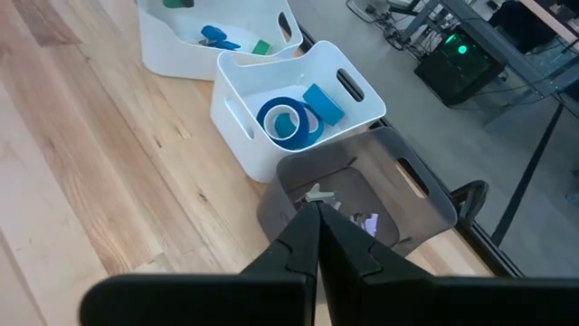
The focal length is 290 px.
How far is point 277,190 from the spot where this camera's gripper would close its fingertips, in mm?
155

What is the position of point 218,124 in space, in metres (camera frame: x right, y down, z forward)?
(-0.084, -0.048, 0.348)

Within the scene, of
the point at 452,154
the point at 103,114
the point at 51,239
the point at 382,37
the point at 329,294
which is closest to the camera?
the point at 329,294

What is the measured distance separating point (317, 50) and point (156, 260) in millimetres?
330

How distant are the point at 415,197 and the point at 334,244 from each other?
0.330 metres

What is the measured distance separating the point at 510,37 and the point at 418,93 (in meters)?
0.845

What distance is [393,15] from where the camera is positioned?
3.366 meters

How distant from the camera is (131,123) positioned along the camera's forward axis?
1.035 feet

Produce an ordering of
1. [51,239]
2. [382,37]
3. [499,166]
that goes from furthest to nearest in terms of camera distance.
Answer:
1. [382,37]
2. [499,166]
3. [51,239]

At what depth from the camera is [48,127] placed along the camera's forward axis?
10.95 inches

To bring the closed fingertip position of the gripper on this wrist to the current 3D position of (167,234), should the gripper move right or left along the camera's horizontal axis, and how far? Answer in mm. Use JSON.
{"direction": "left", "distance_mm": 124}

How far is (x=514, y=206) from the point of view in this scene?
2.175 m

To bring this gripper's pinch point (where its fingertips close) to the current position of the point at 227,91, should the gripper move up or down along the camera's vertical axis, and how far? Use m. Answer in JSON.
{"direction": "up", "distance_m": 0.094}

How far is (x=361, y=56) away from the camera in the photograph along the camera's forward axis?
8.150 ft

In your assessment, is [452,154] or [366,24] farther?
[366,24]

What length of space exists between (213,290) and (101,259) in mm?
260

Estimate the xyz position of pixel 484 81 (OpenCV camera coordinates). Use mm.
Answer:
(1596, -689, 2409)

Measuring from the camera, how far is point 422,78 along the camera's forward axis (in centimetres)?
274.4

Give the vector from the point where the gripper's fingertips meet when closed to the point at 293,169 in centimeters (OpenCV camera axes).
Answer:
(-0.7, -1.3, 20.5)

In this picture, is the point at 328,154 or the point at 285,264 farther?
the point at 328,154

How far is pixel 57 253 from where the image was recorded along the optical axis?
0.231 meters

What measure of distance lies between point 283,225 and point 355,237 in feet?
0.665

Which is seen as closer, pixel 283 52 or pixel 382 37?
pixel 283 52

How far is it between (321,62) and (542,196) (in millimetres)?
2911

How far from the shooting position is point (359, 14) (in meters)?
2.949

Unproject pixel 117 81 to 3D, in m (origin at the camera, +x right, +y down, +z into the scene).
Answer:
(-0.197, -0.096, 0.335)

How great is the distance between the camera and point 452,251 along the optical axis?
418 millimetres
